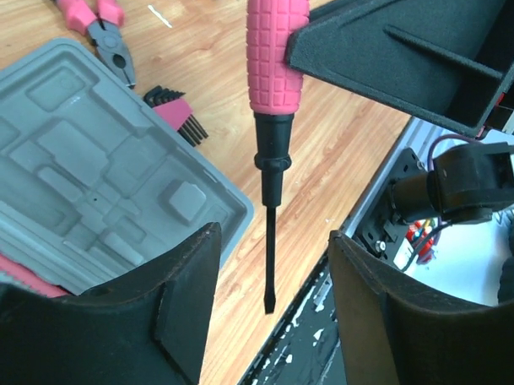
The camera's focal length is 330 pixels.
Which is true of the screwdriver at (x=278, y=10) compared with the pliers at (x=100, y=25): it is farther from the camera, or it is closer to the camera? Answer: Closer.
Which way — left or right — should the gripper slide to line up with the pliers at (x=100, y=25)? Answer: Left.
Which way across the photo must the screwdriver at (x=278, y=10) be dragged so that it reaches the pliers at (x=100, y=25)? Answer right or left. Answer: Left.
